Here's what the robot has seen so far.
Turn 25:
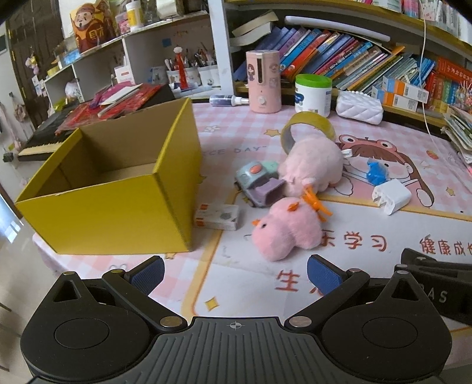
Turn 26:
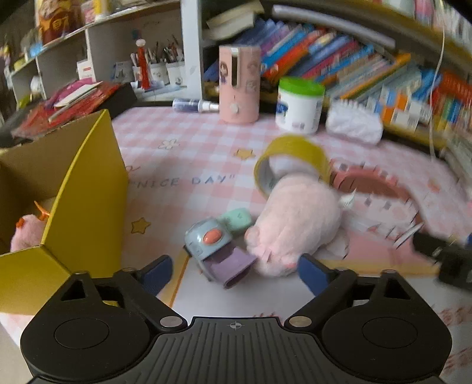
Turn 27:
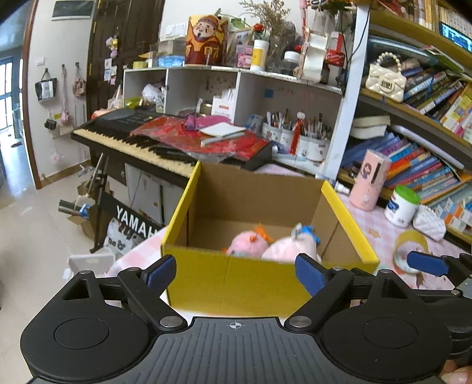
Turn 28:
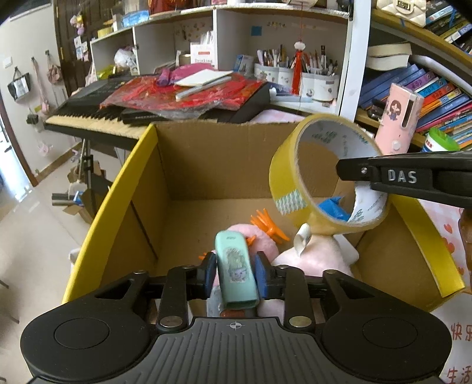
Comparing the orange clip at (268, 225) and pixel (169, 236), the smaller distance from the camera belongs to the orange clip at (268, 225).
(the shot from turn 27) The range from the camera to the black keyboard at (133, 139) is 73.3 cm.
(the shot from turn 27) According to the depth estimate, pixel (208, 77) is 103.6 cm from the camera.
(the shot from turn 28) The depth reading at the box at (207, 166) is 25.8 cm.
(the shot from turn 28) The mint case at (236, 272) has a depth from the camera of 12.8 cm.
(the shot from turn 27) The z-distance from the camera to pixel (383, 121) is 55.2 cm.
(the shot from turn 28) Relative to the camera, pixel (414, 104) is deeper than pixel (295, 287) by 21.6 cm.
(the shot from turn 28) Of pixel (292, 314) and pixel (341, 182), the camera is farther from pixel (341, 182).
